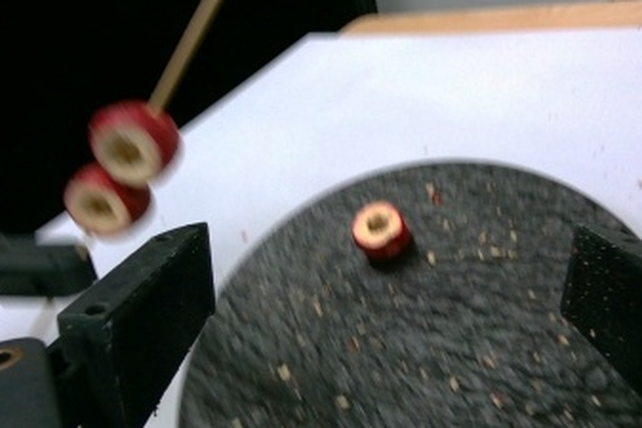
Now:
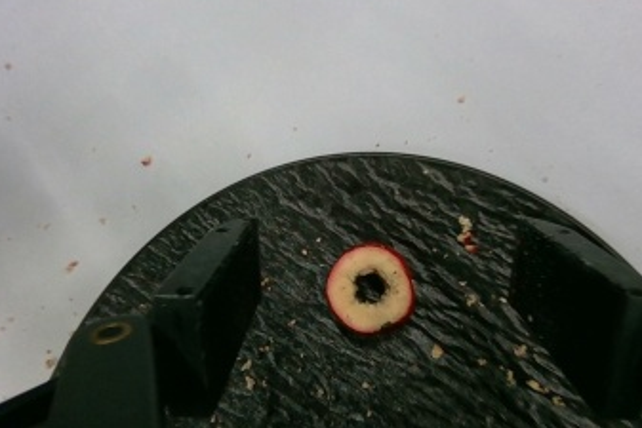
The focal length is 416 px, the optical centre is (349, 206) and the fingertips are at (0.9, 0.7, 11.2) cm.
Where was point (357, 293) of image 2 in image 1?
[368, 229]
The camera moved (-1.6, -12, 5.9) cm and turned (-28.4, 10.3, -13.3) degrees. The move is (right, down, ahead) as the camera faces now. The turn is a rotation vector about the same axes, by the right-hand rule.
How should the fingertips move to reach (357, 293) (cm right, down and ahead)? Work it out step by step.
In image 1: (368, 229)
Lens distortion: small
With the camera's turn undone = (368, 229) rotated by (28.4, -10.3, 13.3) degrees = (310, 6)
Parallax in y = 6 - 293 = -287 px
Pixels from centre = 6 - 206 = -200 px
Depth = (focal length * move down - pixels from centre * move ahead) / parallax = (416 * (-12) - (-200) * 5.9) / (-287) = (-4992 - (-1180)) / (-287) = -3812 / (-287) = 13.3 cm
Right of the camera = (x - centre x) * depth / focal length = (357 - 349) * 13.3 / 416 = 0.3 cm
Down from the camera = (y - centre y) * depth / focal length = (293 - 206) * 13.3 / 416 = 2.8 cm
From the fingertips = (right, down, depth) - fingertips = (0.3, 2.8, 13.3) - (0.9, 0.7, 11.2) = (-0.6, 2.1, 2.1) cm
Is that point where the fingertips would close? no
